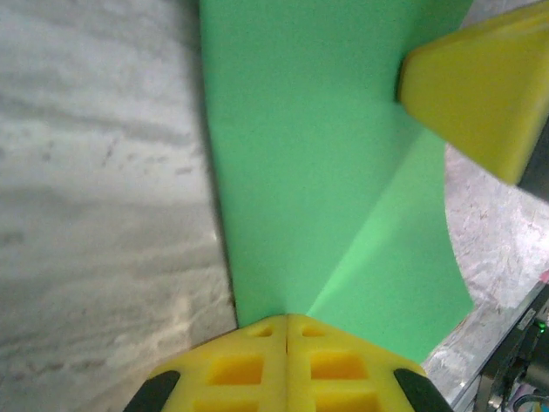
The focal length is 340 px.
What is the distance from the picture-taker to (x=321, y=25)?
7.4cm

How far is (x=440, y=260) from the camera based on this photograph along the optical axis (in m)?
0.150

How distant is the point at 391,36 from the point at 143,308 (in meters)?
0.089

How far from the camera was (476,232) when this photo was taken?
0.180 metres

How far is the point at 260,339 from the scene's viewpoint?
7.6 centimetres

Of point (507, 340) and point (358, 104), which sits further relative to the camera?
point (507, 340)

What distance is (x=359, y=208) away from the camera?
101mm

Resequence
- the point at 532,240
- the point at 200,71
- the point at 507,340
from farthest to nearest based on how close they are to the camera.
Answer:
the point at 507,340, the point at 532,240, the point at 200,71

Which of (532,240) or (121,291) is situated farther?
(532,240)

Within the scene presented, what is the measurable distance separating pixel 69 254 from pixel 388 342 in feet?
0.409

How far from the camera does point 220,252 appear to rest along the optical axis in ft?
0.241

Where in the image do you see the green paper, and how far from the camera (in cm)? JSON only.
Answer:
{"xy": [318, 162], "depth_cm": 8.5}

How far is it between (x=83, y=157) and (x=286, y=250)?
0.050m

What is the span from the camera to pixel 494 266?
0.734 feet

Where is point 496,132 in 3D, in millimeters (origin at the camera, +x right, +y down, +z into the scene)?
(51, -17, 78)

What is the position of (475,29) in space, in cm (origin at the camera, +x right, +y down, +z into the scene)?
(5.1, -4.5, 8.6)

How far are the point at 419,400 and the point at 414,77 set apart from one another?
0.255 feet

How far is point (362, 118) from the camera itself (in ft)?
0.300
